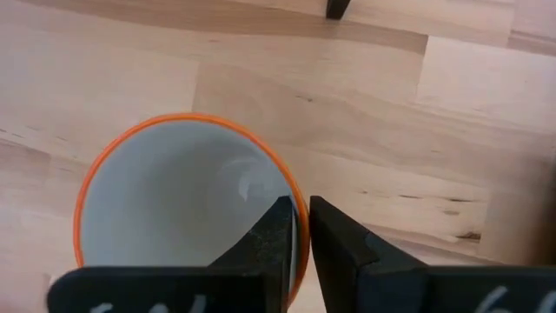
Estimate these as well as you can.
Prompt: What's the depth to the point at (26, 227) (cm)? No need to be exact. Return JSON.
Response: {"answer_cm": 22}

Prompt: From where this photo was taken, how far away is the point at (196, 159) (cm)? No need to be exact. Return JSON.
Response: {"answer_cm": 13}

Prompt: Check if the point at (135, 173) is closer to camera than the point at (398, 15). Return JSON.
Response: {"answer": true}

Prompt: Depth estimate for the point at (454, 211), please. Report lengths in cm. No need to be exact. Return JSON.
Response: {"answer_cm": 19}

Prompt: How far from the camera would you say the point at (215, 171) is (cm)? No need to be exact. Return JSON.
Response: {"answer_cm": 14}

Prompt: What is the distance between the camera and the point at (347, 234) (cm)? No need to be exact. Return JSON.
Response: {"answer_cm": 7}

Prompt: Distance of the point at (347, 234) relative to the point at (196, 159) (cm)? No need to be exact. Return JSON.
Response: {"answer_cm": 8}

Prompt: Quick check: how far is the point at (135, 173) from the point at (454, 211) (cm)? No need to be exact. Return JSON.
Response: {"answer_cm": 19}

